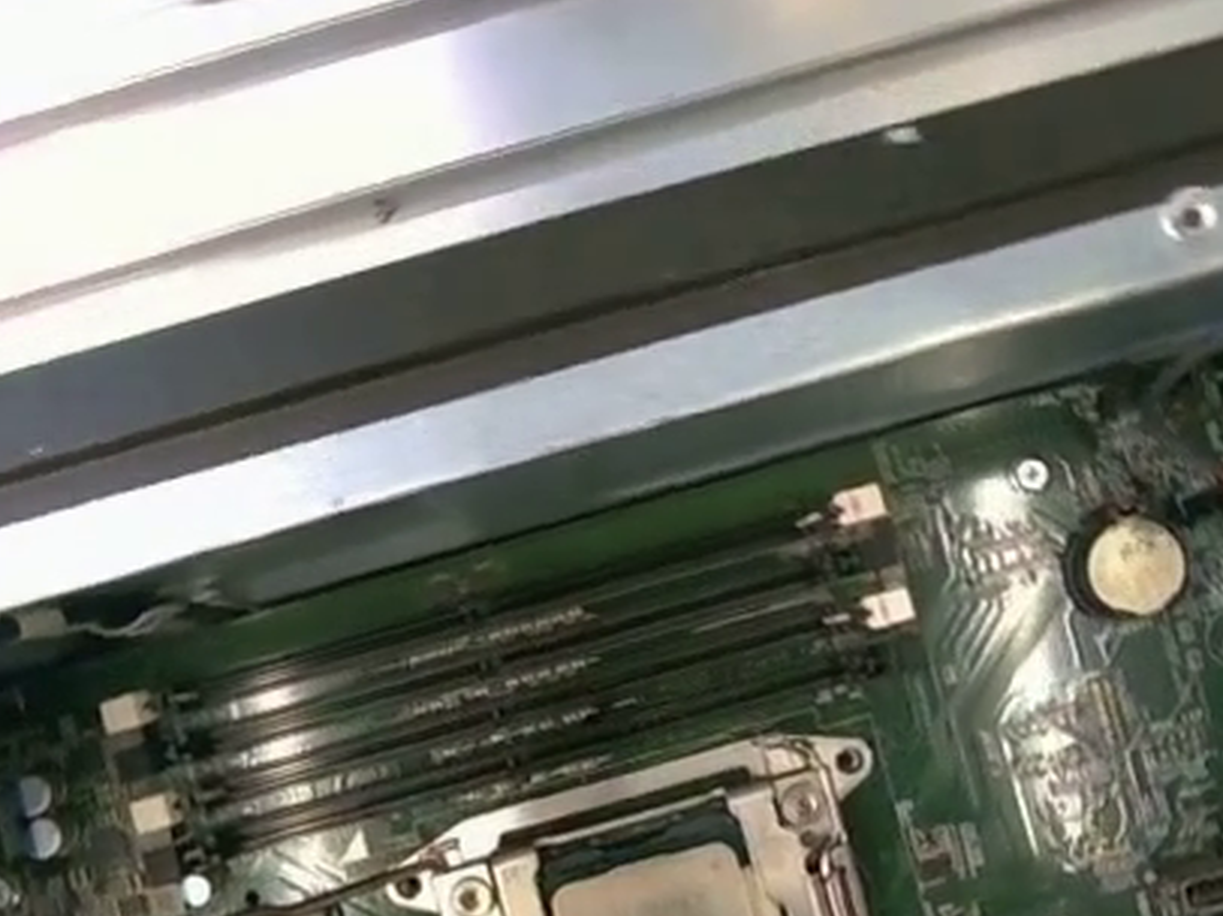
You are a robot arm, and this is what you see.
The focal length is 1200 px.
The real-world distance between the cpu cover at x=832, y=908 and the coin battery at x=1131, y=561 is approximately nine centimetres.
